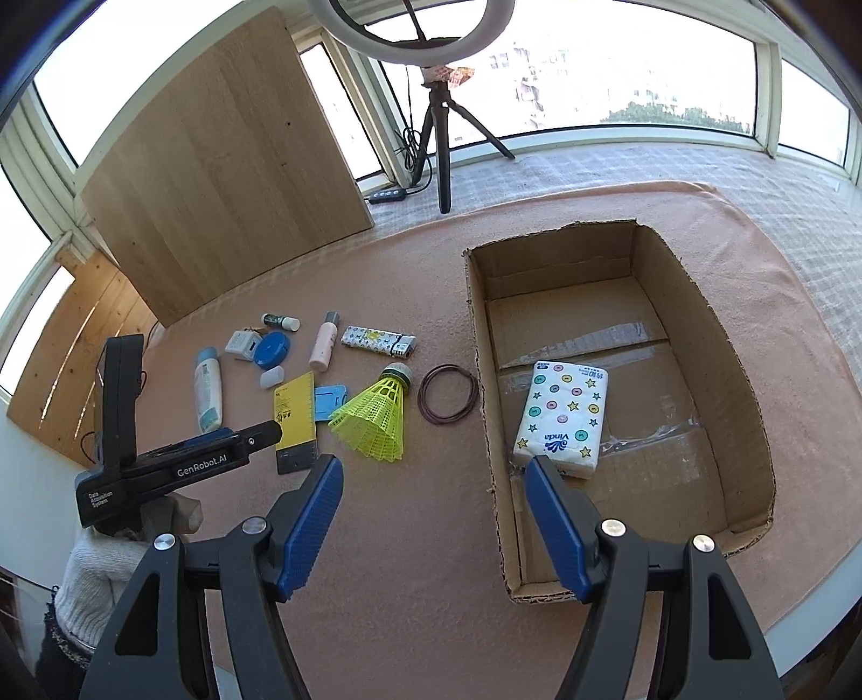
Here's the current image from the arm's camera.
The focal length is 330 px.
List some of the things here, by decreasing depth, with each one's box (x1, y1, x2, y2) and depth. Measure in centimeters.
blue round container: [253, 331, 290, 371], 36.1 cm
white bottle: [194, 347, 223, 433], 35.4 cm
black tripod: [411, 81, 515, 214], 34.2 cm
pink bottle: [309, 311, 339, 372], 32.1 cm
blue card: [315, 385, 347, 422], 30.6 cm
yellow shuttlecock: [329, 362, 412, 462], 22.4 cm
white tissue pack: [513, 361, 608, 479], 19.7 cm
cardboard box: [465, 221, 775, 602], 18.0 cm

